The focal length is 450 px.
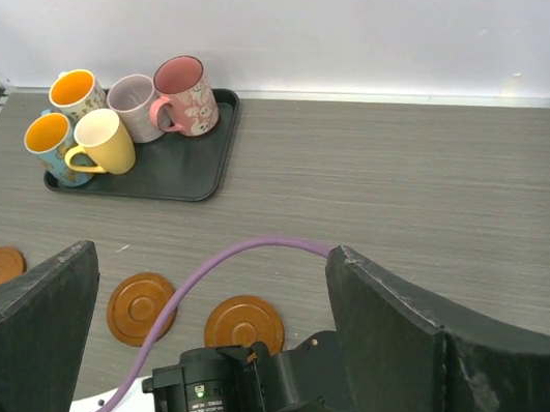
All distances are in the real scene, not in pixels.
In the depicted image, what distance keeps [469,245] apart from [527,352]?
628 mm

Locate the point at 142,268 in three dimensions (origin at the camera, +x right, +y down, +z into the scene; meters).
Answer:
(-0.210, 0.099, 0.690)

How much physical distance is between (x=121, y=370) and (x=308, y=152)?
0.444 m

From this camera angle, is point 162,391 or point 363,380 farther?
point 162,391

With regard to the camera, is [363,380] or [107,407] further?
[107,407]

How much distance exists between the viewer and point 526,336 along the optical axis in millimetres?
80

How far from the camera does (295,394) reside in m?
0.301

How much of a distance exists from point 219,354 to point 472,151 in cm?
52.9

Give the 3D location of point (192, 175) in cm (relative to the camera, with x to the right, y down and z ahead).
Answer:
(-14.5, -5.3, 76.4)

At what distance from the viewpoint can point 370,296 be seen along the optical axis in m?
0.111

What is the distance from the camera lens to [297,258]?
26.27 inches

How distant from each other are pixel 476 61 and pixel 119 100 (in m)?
0.593

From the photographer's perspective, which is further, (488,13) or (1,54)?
(1,54)

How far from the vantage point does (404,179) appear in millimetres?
708

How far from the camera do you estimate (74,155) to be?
71.3 centimetres

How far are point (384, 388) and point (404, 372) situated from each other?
13mm

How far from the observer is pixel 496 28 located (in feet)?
2.188

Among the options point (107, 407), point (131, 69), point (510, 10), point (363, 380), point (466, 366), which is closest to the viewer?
point (466, 366)

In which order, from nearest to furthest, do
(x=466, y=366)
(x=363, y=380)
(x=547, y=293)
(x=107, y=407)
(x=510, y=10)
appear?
(x=466, y=366) < (x=363, y=380) < (x=107, y=407) < (x=547, y=293) < (x=510, y=10)

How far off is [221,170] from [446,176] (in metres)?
0.349

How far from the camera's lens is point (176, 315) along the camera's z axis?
64.6 cm

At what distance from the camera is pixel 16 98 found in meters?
0.941

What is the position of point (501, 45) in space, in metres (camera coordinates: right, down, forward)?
(0.328, -0.236, 0.690)
